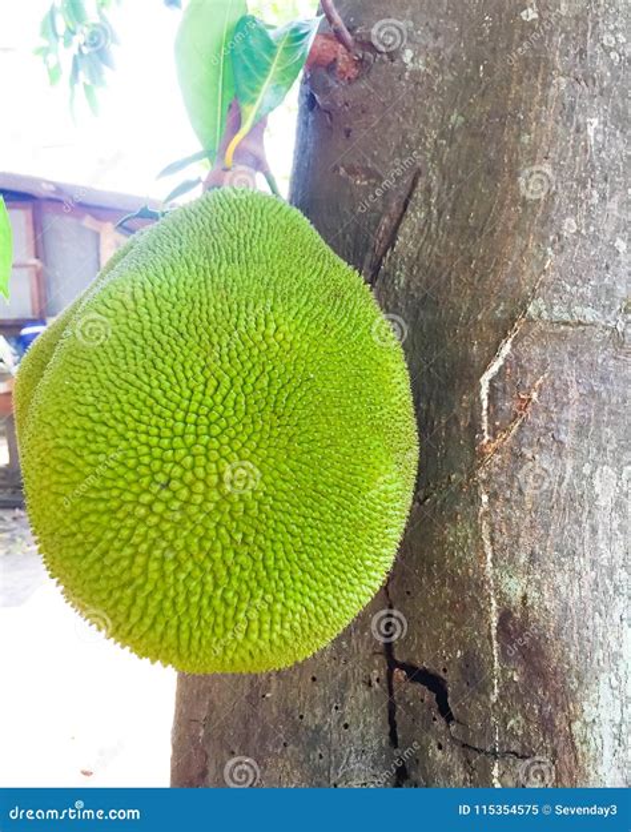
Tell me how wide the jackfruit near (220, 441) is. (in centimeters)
30.3 centimeters

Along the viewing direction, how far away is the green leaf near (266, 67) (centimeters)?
88.6 centimeters

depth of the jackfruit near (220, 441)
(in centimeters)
74.6 centimeters

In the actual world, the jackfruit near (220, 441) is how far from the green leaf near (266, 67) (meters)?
0.305 meters

